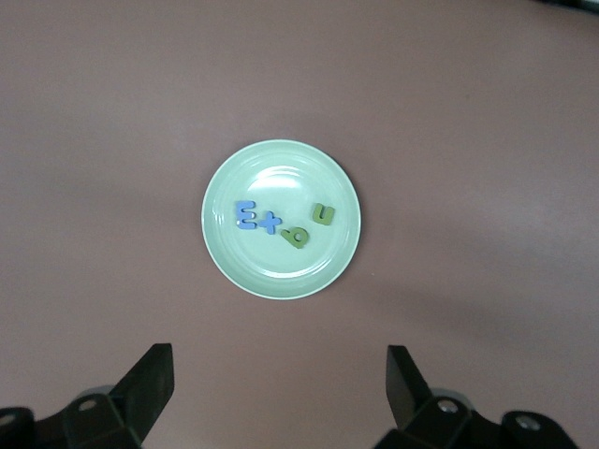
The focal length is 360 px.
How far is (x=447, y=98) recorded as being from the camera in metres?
0.43

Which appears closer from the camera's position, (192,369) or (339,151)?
(339,151)

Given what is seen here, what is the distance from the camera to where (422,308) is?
464 millimetres

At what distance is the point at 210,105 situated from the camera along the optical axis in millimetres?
461

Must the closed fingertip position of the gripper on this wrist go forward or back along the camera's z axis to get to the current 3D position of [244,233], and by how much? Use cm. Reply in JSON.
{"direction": "forward", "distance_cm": 30.9}

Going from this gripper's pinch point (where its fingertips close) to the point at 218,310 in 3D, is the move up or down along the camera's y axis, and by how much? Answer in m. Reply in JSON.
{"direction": "down", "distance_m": 0.049}

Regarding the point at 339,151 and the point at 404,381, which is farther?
the point at 339,151

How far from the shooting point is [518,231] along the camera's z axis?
0.44 m

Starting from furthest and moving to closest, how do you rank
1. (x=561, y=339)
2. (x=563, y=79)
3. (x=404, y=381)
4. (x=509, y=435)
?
(x=561, y=339) > (x=563, y=79) > (x=404, y=381) > (x=509, y=435)

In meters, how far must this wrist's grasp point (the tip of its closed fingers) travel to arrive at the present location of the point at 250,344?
0.35

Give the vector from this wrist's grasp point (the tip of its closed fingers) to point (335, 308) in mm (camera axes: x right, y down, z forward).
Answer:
(54, 42, 312)

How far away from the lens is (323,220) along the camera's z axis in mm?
453

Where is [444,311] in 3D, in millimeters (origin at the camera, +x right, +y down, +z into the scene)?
(181, 107, 461)

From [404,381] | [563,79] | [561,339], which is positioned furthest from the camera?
[561,339]

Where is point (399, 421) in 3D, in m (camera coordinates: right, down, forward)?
(0.035, 0.069, 0.129)

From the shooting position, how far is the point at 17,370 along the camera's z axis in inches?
21.24

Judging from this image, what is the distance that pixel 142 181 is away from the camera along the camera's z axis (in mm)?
483

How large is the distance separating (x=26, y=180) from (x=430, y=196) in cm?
54.5

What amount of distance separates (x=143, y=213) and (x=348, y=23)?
356 millimetres

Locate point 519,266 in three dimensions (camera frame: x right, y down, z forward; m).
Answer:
(0.268, 0.046, 0.444)

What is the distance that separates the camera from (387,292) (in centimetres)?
46.6

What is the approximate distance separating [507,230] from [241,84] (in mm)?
375

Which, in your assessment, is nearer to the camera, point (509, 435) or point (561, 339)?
point (509, 435)

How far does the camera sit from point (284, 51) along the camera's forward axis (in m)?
0.44

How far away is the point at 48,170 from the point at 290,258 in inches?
14.02

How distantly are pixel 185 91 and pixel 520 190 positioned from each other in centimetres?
43.3

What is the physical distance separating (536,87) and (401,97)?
0.15 metres
